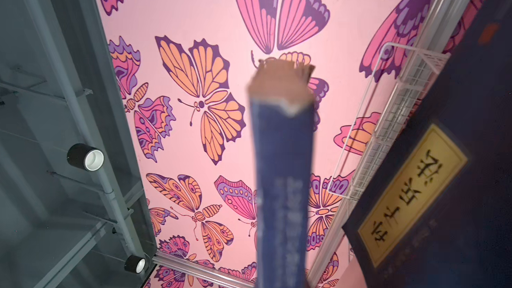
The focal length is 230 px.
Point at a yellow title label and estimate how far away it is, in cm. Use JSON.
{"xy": [436, 160], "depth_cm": 12.0}
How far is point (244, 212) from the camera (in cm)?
64.1
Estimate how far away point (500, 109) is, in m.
0.09
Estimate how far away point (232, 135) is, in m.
0.50
